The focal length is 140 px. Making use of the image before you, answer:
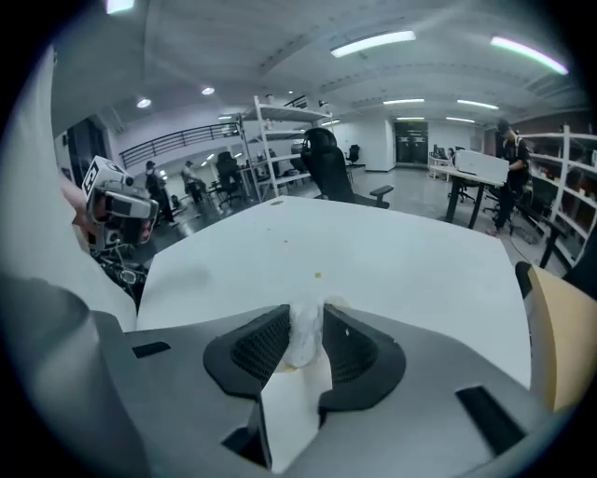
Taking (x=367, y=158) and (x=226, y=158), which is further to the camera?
(x=367, y=158)

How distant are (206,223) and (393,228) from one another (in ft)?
9.87

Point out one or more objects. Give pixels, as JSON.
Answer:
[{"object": "crumpled white tissue", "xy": [305, 341]}]

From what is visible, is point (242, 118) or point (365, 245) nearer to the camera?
point (365, 245)

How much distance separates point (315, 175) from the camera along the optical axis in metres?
1.04

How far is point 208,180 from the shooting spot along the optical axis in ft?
12.17

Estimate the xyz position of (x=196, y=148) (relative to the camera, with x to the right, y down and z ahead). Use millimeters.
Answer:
(-3776, -3094, 3699)

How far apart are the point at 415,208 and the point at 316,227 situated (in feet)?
8.66

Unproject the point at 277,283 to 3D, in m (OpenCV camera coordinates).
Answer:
(-0.041, 0.068, 0.202)

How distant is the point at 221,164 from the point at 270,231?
124.91 inches

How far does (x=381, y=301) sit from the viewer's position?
0.15 metres

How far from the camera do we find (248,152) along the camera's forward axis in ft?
7.16

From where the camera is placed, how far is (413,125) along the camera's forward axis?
3825mm

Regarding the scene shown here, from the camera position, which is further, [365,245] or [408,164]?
[408,164]

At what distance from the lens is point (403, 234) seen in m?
0.25

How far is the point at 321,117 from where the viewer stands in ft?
8.44

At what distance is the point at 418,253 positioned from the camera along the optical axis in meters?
0.20

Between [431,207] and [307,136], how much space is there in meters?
2.54
